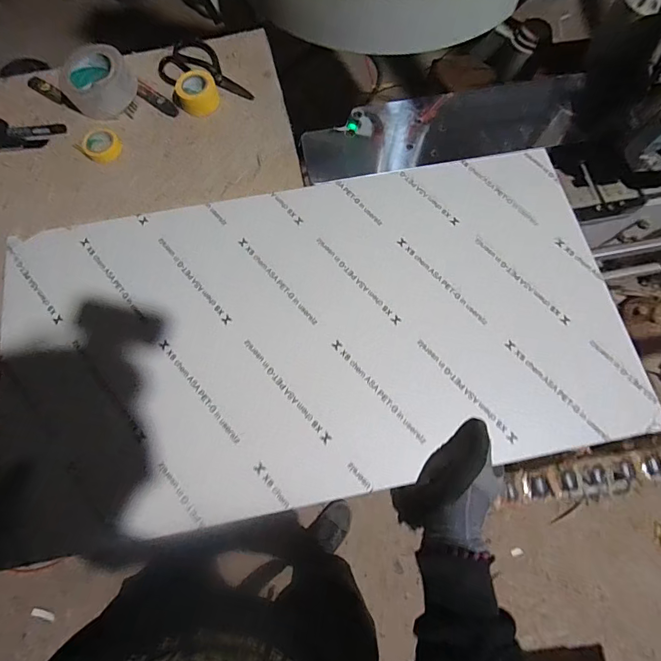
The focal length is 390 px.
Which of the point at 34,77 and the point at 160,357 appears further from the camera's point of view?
the point at 34,77

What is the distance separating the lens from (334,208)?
0.593m

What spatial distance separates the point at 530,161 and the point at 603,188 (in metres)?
0.138

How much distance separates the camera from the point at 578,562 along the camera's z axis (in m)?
1.378

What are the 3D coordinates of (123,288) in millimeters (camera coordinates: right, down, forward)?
(-295, -61, 553)

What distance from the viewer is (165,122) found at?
0.670 m

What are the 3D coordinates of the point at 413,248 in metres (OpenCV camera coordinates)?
(0.123, -0.123, 0.578)

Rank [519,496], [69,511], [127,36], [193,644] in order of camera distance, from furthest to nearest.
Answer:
[127,36], [519,496], [69,511], [193,644]

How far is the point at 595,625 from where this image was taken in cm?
134.9

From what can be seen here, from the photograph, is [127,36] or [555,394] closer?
[555,394]

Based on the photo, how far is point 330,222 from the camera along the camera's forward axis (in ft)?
1.922

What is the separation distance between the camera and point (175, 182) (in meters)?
0.626

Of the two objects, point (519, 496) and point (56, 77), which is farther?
point (56, 77)

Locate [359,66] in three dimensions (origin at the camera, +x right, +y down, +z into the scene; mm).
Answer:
(123, -1118, 1627)

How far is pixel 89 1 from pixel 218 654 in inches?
109.07

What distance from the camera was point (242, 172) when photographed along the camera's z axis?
2.079 ft

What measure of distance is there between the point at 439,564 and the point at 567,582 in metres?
1.316

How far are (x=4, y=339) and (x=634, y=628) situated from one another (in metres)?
1.946

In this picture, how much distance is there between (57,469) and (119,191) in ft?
1.365

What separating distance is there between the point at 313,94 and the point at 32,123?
4.248 feet

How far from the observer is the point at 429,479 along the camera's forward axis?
479 millimetres

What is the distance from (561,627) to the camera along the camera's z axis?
4.384 ft

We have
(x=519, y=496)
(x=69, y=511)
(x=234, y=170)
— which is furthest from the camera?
(x=234, y=170)
